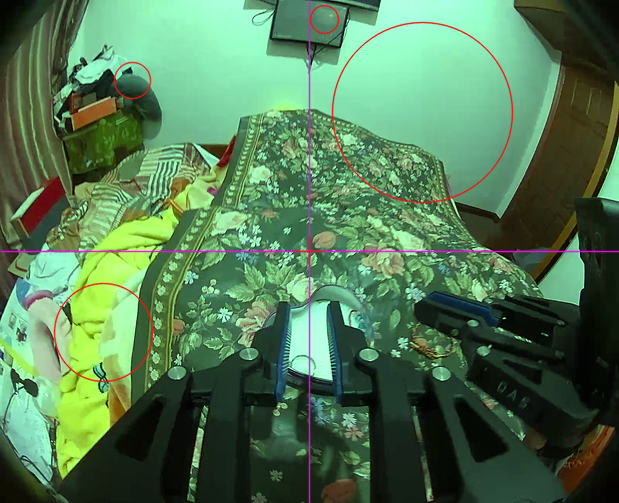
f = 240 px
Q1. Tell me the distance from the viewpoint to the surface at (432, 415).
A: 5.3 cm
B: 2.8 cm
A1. A: 5.3 cm

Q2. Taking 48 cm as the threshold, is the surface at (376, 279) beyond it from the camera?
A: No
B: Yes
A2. A: No

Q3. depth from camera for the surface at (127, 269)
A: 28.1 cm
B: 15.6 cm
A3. A: 28.1 cm

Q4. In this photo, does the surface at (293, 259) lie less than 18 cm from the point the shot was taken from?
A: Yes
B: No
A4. B: No

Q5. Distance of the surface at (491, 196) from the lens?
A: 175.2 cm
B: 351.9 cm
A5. A: 175.2 cm

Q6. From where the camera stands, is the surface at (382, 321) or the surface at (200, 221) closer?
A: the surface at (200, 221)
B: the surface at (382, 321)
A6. B: the surface at (382, 321)

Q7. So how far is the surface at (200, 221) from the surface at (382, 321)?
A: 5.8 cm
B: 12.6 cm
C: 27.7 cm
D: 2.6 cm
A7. C: 27.7 cm

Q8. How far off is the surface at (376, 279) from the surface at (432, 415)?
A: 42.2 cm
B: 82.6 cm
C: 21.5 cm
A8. C: 21.5 cm

